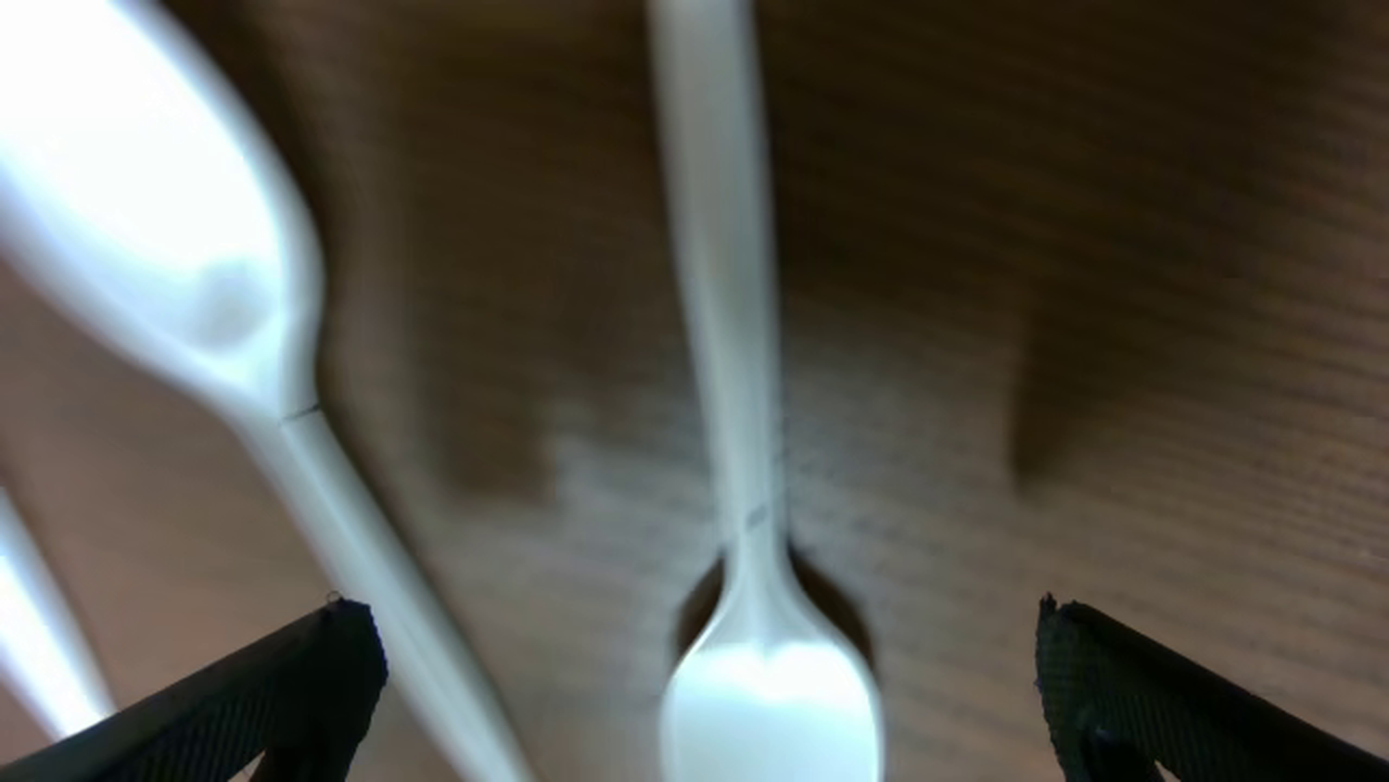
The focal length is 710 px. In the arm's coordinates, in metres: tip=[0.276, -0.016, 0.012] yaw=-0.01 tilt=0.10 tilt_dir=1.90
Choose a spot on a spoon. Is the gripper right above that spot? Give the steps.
Spoon: pixel (769, 707)
Spot straight below the gripper: (699, 537)
Gap right in the image: about 0.013 m
Gap up in the image: about -0.028 m
Image right, in the arm's axes = (cos(yaw), sin(yaw)) = (cos(-0.01), sin(-0.01)) = (1.000, -0.010)
Image up, in the arm's axes = (-sin(yaw), cos(yaw)) = (0.010, 1.000)
Move = gap right * image right + gap up * image up = 0.013 * (1.000, -0.010) + (-0.028) * (0.010, 1.000) = (0.013, -0.028) m
Goal = tip + move = (0.276, -0.016) + (0.013, -0.028) = (0.289, -0.044) m
Length of the move = sqrt(0.013^2 + (-0.028)^2) = 0.031 m
Lined up (within 0.02 m)? 0.031 >= 0.02, so no
